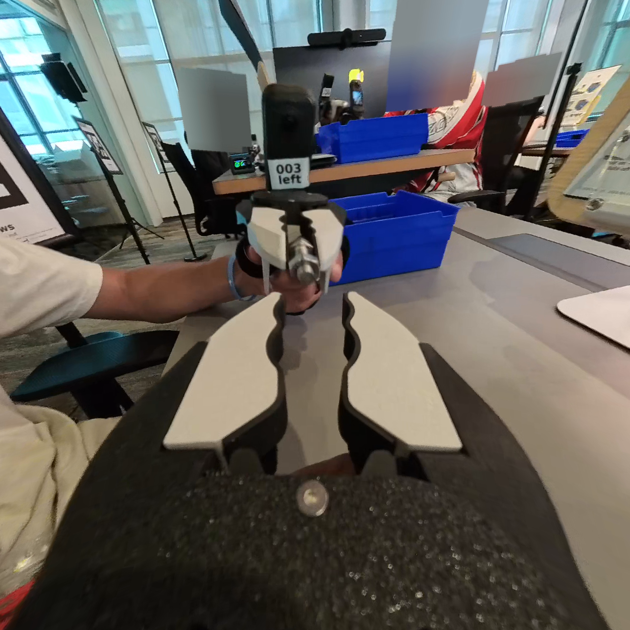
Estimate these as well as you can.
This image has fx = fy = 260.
Q: How far back from the lens is the chair armrest at (92, 354)? Use centimetres. No need to be exact. Number only.
A: 42
Q: Is it the case that the spot at pixel (89, 16) is closer to the camera than the bolt at (300, 248)? Write 1 for yes and 0 for no.
A: 0
Q: What's the distance from my viewpoint to the spot at pixel (485, 237)? Use centimetres. No need to be exact. Number only.
A: 57
Q: The spot at pixel (337, 232) — depth? Use centimetres. No need to be exact. Number only.
A: 19
Q: Straight-line distance, the bolt at (300, 248) to the chair armrest at (92, 354)? Use centimetres. No need to be exact. Number only.
A: 45
